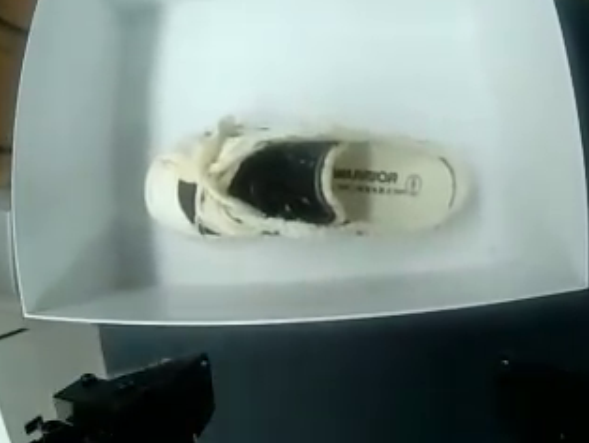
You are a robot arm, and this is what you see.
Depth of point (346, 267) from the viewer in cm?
Somewhere near 33.8 cm.
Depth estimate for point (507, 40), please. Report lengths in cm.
Around 26.0 cm.
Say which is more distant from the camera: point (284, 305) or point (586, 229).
It's point (284, 305).
